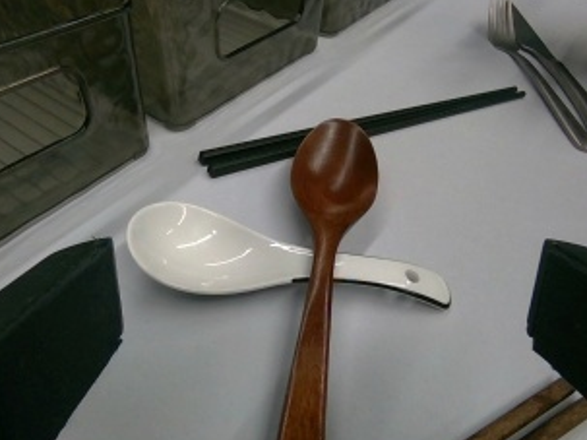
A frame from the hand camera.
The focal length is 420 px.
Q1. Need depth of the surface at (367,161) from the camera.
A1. Approx. 20.3 cm.

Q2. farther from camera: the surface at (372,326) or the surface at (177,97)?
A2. The surface at (177,97).

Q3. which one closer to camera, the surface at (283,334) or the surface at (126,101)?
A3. The surface at (283,334).

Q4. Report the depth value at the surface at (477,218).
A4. Approx. 21.9 cm.

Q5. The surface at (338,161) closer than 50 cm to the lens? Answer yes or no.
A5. Yes.

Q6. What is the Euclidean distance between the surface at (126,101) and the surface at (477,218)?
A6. Approx. 18.4 cm.

